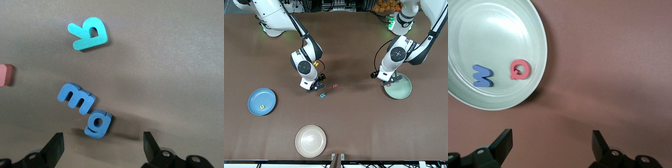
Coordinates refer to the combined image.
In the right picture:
forward distance from the jaw tips along the gripper's axis to the pale mint-green round plate at (x=539, y=38)	52 millimeters
gripper centering move for the pale mint-green round plate at (x=539, y=38)	Left: 22 millimeters and up: 130 millimeters
